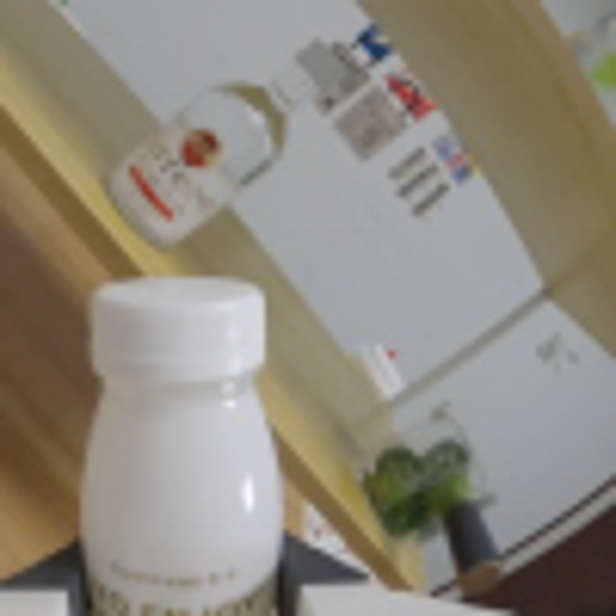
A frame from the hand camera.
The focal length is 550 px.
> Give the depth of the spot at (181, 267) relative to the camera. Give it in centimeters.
Approx. 21.2 cm
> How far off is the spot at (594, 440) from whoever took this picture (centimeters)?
Approx. 250.9 cm
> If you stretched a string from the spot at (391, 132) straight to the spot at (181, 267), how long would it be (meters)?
Approx. 1.889 m
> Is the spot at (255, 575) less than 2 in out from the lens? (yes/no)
No
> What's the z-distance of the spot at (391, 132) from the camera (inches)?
Approx. 76.7 in
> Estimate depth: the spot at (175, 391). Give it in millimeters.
Approx. 89 mm
